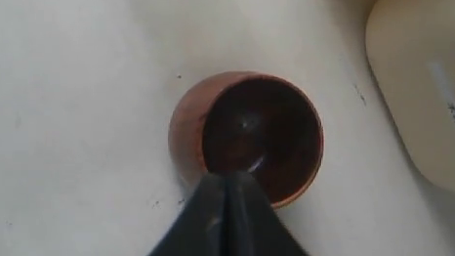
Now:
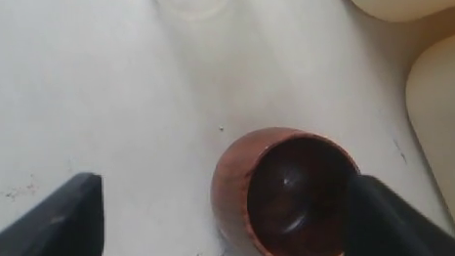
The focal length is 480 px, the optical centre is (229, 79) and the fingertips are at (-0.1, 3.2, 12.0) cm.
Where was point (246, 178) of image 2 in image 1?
[201, 121]
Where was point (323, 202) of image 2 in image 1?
[282, 143]
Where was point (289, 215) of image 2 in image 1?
[248, 157]
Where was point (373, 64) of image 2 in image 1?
[332, 8]
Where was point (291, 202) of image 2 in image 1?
[250, 145]
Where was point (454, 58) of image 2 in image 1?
out of view
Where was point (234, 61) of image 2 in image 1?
[191, 6]
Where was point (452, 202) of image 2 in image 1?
[409, 139]
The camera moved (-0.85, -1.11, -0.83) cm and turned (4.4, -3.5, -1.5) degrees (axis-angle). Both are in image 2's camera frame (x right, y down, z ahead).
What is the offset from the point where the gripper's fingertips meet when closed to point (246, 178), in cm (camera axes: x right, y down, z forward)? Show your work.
Same point in image 1: (201, 121)
Lens distortion: small
With the camera's turn undone = (201, 121) rotated by (-4.4, 3.5, 1.5) degrees = (229, 158)
Parallax in y = 158 − 178 = -20 px
Pixels from centre = 158 − 79 = 79 px
Depth = (focal length × move down − pixels from centre × move ahead) / parallax = (480 × (-1.11) − 79 × (-0.83)) / (-20) = (-532.8 − (-65.57)) / (-20) = -467.23 / (-20) = 23.4 cm
Right of the camera = (x − centre x) × depth / focal length = (246 − 229) × 23.4 / 480 = 0.8 cm
Down from the camera = (y − centre y) × depth / focal length = (178 − 79) × 23.4 / 480 = 4.8 cm
Offset = (right, down, depth) − fingertips = (0.8, 4.8, 23.4) − (-0.1, 3.2, 12.0) = (0.9, 1.6, 11.4) cm
Between the fingers? no
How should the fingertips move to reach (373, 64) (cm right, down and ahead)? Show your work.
Same point in image 1: (332, 8)
Lens distortion: small
With the camera's turn undone = (332, 8) rotated by (-4.4, 3.5, 1.5) degrees = (364, 48)
Parallax in y = 48 − 64 = -16 px
Pixels from centre = 48 − 79 = -31 px
Depth = (focal length × move down − pixels from centre × move ahead) / parallax = (480 × (-1.11) − (-31) × (-0.83)) / (-16) = (-532.8 − 25.73) / (-16) = -558.53 / (-16) = 34.9 cm
Right of the camera = (x − centre x) × depth / focal length = (373 − 229) × 34.9 / 480 = 10.5 cm
Down from the camera = (y − centre y) × depth / focal length = (64 − 79) × 34.9 / 480 = -1.1 cm
Offset = (right, down, depth) − fingertips = (10.5, -1.1, 34.9) − (-0.1, 3.2, 12.0) = (10.6, -4.3, 22.9) cm
Between the fingers? no
